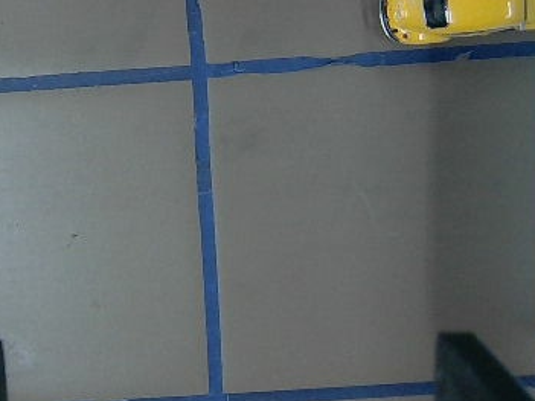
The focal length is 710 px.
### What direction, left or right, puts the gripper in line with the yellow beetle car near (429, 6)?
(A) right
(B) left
(A) right

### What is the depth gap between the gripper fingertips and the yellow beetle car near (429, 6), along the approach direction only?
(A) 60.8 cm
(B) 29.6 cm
(B) 29.6 cm

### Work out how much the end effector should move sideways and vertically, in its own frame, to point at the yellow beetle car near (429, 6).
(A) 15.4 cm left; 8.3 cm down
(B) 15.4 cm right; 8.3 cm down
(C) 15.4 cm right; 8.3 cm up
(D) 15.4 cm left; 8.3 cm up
(C) 15.4 cm right; 8.3 cm up

